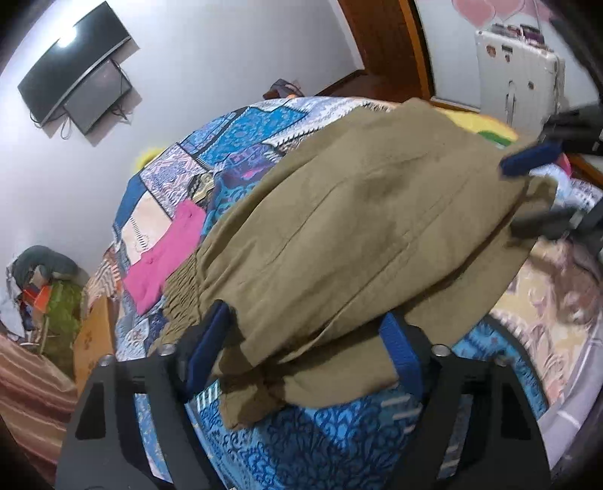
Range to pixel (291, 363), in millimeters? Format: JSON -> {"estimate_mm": 118}
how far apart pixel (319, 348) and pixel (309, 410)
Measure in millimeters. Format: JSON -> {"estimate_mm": 40}
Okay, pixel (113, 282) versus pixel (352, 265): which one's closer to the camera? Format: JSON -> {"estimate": "pixel (352, 265)"}
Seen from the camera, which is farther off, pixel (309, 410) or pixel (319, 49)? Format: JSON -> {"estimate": "pixel (319, 49)"}
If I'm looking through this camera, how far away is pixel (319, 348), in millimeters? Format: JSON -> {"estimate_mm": 116}
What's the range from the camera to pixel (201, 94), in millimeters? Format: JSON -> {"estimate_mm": 1184}
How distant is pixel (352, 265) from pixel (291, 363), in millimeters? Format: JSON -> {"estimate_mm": 66}
